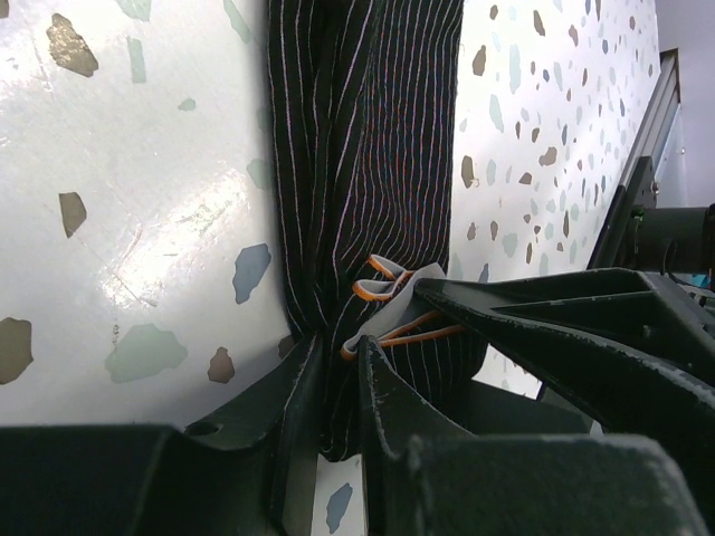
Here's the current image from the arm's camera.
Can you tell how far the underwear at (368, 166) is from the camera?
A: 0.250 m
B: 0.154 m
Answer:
B: 0.154 m
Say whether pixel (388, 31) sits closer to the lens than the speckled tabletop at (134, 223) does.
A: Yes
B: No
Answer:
B: No
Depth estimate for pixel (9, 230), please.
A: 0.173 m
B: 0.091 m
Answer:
B: 0.091 m
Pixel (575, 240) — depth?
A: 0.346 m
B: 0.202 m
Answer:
A: 0.346 m
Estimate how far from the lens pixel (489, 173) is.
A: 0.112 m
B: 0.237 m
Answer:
B: 0.237 m
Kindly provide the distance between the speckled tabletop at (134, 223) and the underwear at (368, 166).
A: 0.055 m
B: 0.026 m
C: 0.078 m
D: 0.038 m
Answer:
C: 0.078 m
